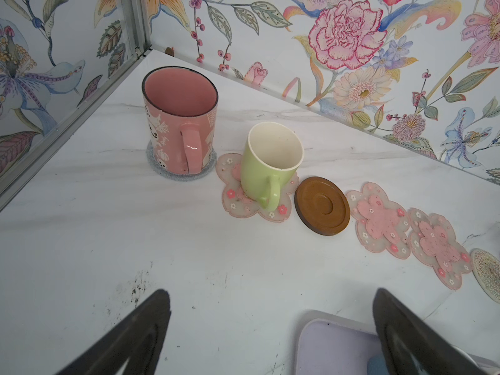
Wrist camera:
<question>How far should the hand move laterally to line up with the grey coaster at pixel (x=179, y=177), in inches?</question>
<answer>left by 5.6</answer>
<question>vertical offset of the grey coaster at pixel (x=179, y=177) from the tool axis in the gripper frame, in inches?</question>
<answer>down by 2.2</answer>
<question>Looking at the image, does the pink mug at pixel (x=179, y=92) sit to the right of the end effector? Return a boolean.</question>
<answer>false</answer>
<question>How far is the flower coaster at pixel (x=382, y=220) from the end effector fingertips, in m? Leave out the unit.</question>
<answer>0.400</answer>
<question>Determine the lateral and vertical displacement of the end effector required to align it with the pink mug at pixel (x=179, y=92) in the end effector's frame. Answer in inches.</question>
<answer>left by 4.9, then up by 2.4</answer>
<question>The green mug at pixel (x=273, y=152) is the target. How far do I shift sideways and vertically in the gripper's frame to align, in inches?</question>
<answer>right by 0.3, then down by 0.9</answer>
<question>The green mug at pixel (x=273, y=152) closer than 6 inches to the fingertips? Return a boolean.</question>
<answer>false</answer>
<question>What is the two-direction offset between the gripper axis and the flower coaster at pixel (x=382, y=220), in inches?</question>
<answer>right by 8.9, then down by 6.6</answer>
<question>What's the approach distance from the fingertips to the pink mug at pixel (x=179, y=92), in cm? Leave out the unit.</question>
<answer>25.7</answer>
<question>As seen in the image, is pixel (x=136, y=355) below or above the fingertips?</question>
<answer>below</answer>
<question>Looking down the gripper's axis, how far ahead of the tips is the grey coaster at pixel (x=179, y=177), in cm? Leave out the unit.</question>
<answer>24.1</answer>
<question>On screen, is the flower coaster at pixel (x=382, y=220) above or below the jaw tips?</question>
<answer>above</answer>
